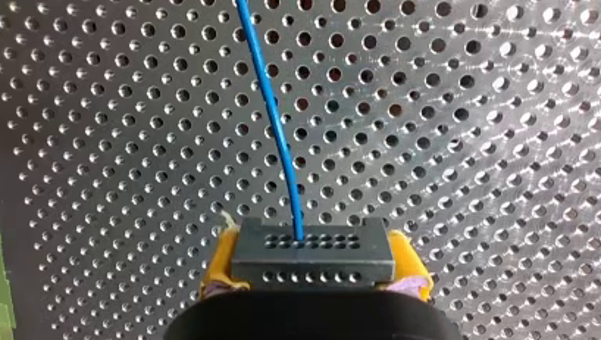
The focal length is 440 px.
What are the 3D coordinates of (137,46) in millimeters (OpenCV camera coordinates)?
(-107, -81, 295)

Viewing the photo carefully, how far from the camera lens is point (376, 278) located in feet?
0.353

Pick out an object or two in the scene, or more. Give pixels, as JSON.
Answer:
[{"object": "blue cable", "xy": [276, 117]}, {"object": "dark connector", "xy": [312, 253]}]

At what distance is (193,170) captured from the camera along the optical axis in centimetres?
31.8

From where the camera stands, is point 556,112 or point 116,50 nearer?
point 556,112

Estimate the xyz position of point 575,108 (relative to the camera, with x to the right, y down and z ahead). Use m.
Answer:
(0.165, -0.037, 0.266)

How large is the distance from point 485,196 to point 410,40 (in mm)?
114

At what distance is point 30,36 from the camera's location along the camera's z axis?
0.300 metres

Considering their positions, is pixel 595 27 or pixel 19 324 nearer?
pixel 595 27

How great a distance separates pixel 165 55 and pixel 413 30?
0.516 ft

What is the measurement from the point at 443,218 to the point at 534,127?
0.266 feet

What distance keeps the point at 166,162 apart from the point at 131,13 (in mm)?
100

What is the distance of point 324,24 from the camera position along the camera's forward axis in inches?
10.82

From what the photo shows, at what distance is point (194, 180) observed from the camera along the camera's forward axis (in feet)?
1.052

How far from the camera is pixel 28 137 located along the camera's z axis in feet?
1.085

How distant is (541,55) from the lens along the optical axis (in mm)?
259

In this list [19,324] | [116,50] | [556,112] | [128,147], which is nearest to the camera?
[556,112]

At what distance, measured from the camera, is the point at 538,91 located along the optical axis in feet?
0.875
